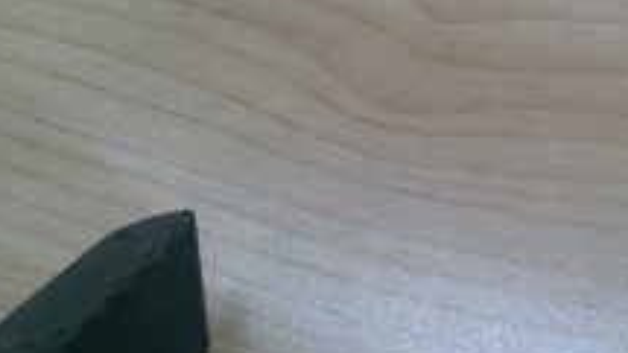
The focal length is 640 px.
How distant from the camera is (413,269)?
106 millimetres

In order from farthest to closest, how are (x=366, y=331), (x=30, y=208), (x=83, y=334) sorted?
(x=30, y=208) → (x=366, y=331) → (x=83, y=334)

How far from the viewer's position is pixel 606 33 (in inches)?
4.92

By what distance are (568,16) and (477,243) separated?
0.06 metres

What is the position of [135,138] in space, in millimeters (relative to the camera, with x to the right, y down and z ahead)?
(-33, -7, 127)

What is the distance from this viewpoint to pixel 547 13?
0.13 metres

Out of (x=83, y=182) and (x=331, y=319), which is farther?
(x=83, y=182)

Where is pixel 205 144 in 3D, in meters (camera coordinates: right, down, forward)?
(-0.019, -0.006, 0.124)

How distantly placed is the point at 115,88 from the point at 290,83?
3.5cm

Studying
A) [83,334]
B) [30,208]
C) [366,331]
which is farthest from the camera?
[30,208]

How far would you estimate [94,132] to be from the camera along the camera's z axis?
0.13 m

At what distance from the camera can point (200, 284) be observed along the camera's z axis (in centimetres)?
9.0

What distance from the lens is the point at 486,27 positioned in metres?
0.13

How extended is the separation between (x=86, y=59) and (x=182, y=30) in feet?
0.07

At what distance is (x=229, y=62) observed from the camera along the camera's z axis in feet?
0.44

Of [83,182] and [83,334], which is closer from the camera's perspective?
[83,334]

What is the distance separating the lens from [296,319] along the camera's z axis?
0.10 meters

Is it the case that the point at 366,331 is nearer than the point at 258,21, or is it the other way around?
the point at 366,331

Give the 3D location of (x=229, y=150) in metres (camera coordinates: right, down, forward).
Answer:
(-0.015, -0.005, 0.123)

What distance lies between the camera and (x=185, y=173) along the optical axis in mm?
122

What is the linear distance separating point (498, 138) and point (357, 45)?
0.04 meters

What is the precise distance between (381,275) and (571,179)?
39 millimetres

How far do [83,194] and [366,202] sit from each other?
2.02 inches
